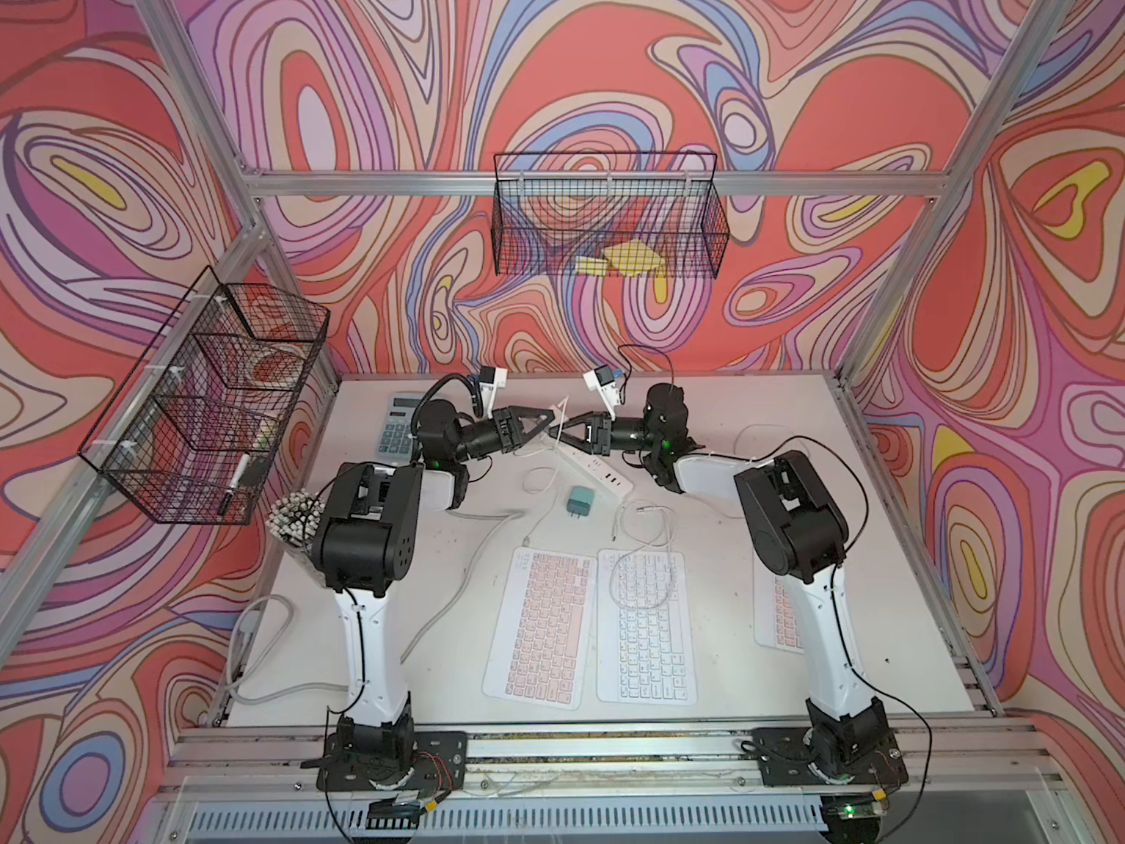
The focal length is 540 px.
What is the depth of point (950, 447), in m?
0.934
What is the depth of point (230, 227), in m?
0.908
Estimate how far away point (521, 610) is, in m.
0.887
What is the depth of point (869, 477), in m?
1.075
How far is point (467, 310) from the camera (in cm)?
114.3
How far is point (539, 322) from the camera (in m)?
1.168
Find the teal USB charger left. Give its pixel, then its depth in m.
(580, 500), 0.999 m
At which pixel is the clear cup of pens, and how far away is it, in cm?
(294, 519), 78.6 cm
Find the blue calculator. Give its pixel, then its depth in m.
(401, 409), 1.144 m
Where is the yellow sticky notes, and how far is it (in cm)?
(630, 257), 93.3 cm
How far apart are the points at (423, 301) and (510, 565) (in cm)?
57.4
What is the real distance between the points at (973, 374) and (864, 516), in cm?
47.0
